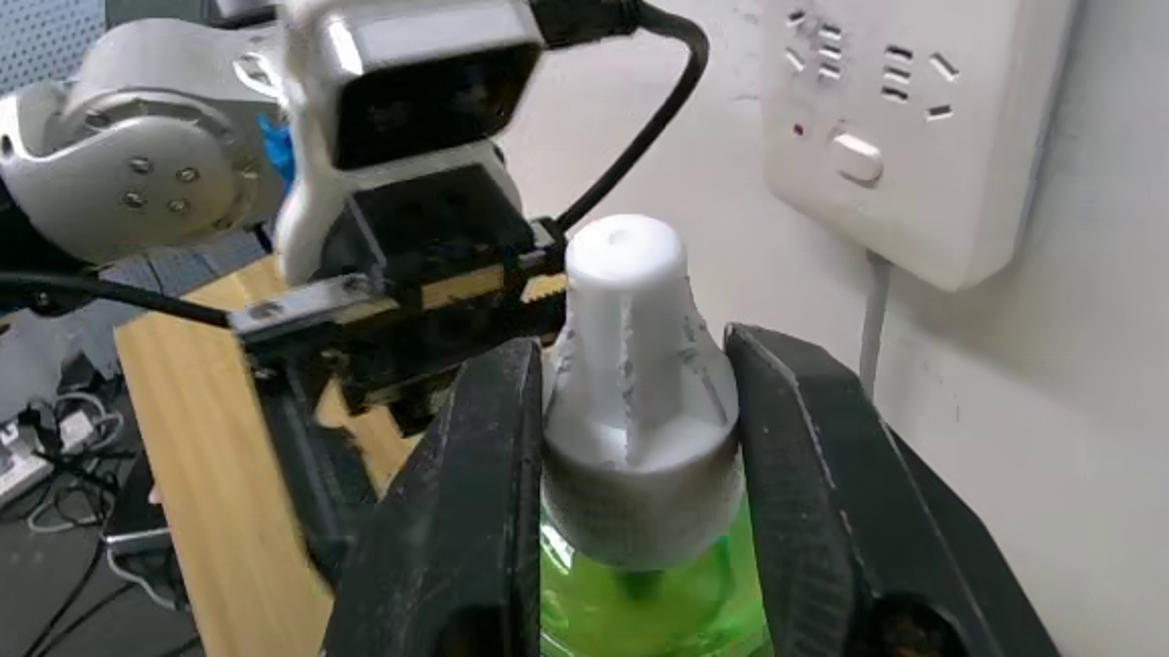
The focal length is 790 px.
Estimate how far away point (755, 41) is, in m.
0.297
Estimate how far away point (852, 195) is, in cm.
25.4
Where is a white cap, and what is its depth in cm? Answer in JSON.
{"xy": [642, 484], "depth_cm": 8.9}
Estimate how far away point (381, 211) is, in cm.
16.9
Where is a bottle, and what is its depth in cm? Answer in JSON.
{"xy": [656, 641], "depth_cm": 10.1}
